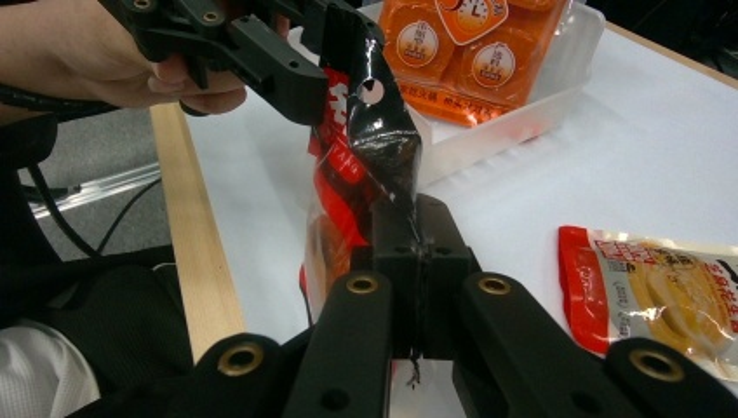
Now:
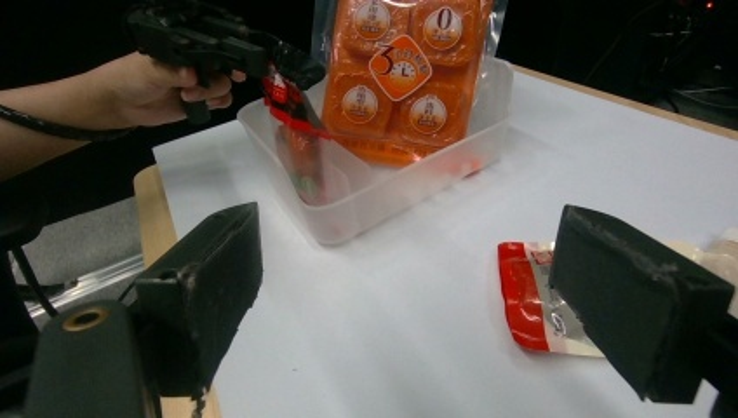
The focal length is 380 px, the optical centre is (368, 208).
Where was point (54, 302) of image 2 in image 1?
[59, 205]
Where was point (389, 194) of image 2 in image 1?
[444, 156]
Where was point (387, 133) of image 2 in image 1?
[442, 81]
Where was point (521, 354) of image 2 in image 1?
hidden
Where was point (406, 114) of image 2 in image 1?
[468, 61]
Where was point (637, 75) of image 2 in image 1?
[691, 29]
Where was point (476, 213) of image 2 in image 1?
[532, 186]
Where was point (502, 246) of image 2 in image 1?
[563, 229]
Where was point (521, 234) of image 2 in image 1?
[583, 217]
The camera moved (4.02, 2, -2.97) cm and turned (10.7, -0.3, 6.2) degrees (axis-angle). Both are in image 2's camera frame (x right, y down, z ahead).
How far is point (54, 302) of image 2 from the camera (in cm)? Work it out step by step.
Same point in image 1: (59, 205)
Lens distortion: small
Without the rotation = (59, 205) rotated by (-10.7, 0.3, -6.2) degrees = (60, 311)
Shift in y = 311 - 302 = 9 px, too small to triangulate
Depth: about 122.3 cm
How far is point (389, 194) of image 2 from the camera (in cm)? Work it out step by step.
Same point in image 1: (444, 156)
Lens distortion: small
Without the rotation = (444, 156) rotated by (-10.7, 0.3, -6.2) degrees = (443, 219)
Shift in x = 443 - 389 = 54 px
Pixels from centre = 443 - 368 = 75 px
Depth = (focal length * move right - pixels from centre * move ahead) / shift = (380 * 4.02 - 75 * (-2.97)) / 54 = (1527.6 - (-222.75)) / 54 = 1750.35 / 54 = 32.4 cm
